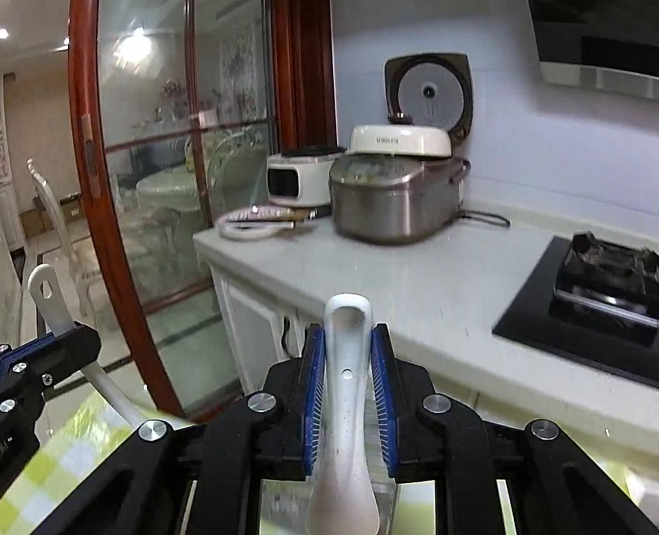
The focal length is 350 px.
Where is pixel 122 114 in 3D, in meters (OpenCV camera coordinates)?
(-0.574, -0.408, 0.780)

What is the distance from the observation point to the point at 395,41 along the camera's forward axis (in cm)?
89.4

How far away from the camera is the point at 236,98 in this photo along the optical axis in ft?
3.395

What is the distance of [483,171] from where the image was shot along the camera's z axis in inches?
34.20

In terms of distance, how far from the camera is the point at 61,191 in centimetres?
393.7

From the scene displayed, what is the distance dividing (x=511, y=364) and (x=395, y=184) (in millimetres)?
410

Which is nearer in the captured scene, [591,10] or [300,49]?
[591,10]

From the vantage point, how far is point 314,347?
0.112m

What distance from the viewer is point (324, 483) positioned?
0.366 feet

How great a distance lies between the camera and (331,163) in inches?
34.28

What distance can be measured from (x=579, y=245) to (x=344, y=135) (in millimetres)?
869

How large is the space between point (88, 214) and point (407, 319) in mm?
842

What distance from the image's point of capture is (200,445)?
0.234 ft

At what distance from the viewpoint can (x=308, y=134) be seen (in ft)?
3.970

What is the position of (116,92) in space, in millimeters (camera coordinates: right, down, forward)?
(-587, -463, 746)

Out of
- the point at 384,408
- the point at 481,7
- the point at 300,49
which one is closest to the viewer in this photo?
the point at 384,408

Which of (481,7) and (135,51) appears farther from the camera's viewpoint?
(135,51)

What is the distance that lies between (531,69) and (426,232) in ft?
1.646

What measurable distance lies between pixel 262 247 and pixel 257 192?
0.487m

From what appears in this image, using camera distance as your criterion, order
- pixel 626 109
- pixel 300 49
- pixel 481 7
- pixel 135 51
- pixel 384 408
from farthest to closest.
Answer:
pixel 300 49 → pixel 135 51 → pixel 481 7 → pixel 626 109 → pixel 384 408

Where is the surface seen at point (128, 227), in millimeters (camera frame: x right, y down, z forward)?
(-581, -109, 894)

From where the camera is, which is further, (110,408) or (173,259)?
(173,259)

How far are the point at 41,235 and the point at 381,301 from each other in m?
5.328
